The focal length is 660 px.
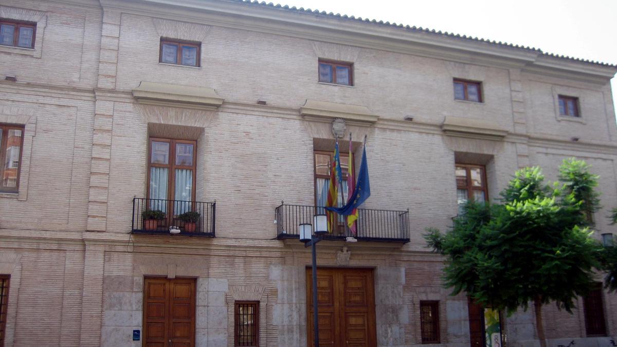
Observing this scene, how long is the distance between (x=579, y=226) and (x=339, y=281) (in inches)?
243

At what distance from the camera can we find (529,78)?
70.9 ft

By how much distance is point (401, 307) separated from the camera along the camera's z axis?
17781mm

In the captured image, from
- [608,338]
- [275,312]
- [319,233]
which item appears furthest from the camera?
[608,338]

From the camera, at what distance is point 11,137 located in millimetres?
16016

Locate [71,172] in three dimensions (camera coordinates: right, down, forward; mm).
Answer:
(-5759, -12, 16062)

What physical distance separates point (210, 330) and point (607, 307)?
12.1 meters

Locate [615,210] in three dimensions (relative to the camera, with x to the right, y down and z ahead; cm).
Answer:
(827, 100, 1784)

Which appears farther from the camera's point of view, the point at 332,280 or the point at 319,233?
the point at 332,280

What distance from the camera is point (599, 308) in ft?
66.1

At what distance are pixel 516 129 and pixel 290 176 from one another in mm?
7755

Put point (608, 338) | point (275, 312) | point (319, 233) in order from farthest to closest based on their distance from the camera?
point (608, 338)
point (275, 312)
point (319, 233)

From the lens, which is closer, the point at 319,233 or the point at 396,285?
the point at 319,233

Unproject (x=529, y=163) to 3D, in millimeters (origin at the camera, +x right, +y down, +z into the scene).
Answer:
(6899, -320, 20625)

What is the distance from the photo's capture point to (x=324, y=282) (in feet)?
57.5

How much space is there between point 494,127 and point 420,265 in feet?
16.6

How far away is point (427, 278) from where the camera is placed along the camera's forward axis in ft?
60.5

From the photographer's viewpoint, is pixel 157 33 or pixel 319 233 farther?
pixel 157 33

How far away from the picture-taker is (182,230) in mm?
16453

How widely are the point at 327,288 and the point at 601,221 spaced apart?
9.47 metres

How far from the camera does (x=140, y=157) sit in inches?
655

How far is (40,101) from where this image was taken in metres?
16.3

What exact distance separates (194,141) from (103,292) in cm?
460
